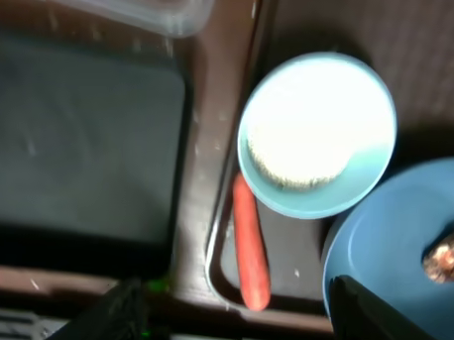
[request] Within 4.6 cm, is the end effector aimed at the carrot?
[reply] no
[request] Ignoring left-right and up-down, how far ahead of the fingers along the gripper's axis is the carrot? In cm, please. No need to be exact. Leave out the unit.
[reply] 17
